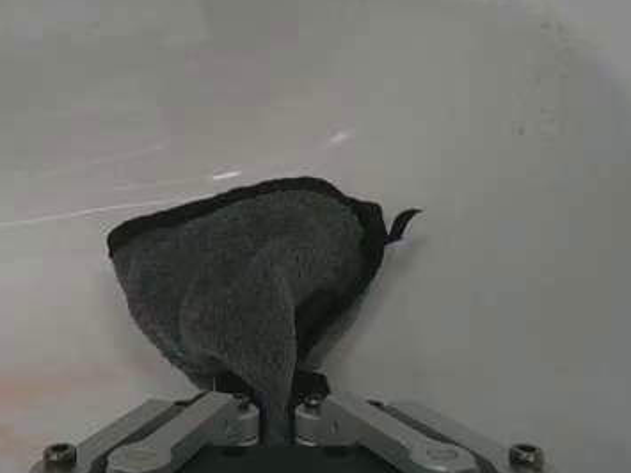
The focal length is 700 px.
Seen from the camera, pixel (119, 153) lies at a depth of 0.274m.
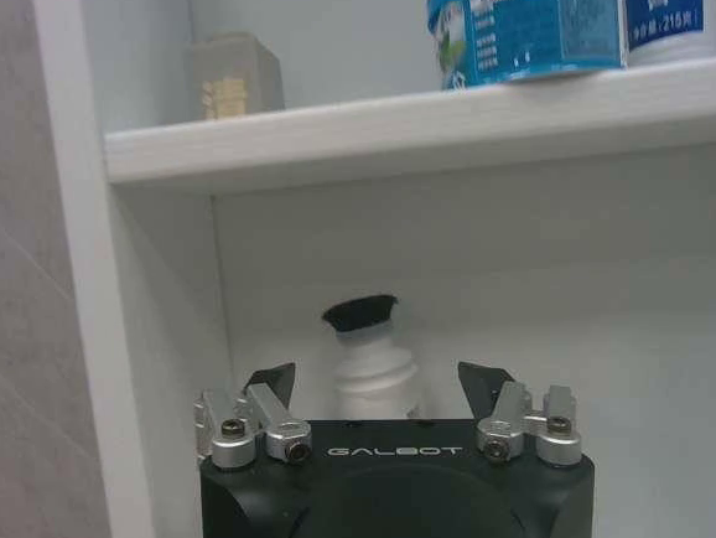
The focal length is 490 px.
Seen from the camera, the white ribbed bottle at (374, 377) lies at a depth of 0.233m.
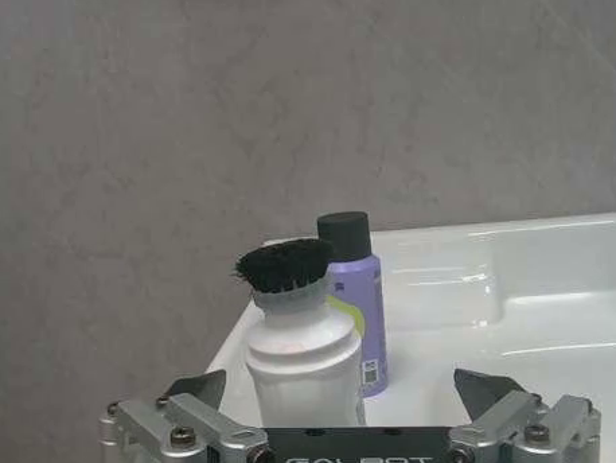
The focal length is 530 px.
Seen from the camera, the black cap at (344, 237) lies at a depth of 0.325m.
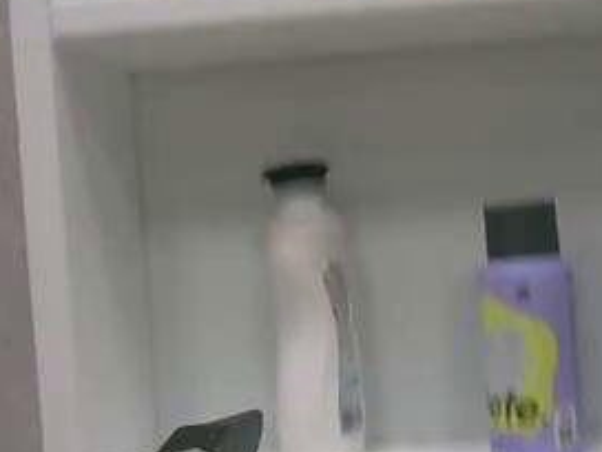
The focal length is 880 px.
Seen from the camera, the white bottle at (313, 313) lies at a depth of 0.430m.
